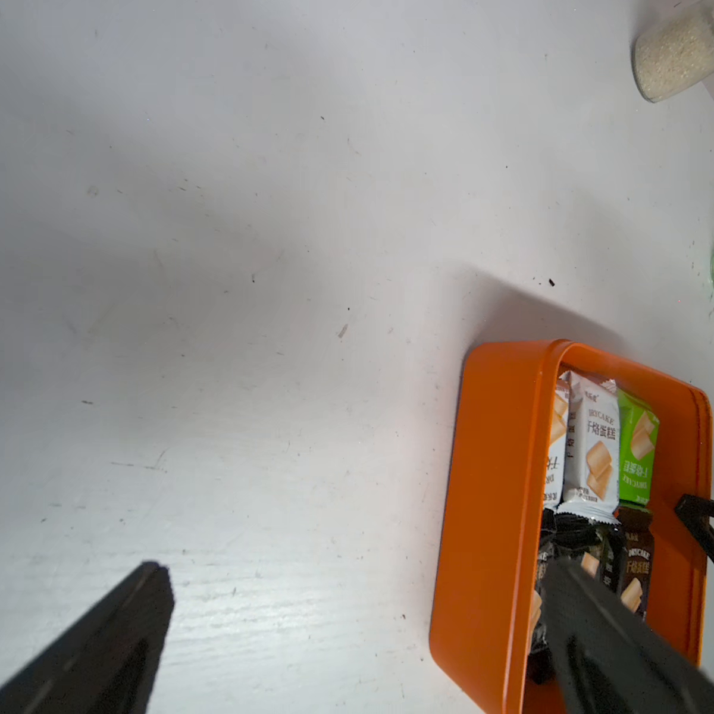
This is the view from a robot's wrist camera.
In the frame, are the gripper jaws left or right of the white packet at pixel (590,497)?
Left.

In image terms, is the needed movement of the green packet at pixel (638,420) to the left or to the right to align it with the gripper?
Left.

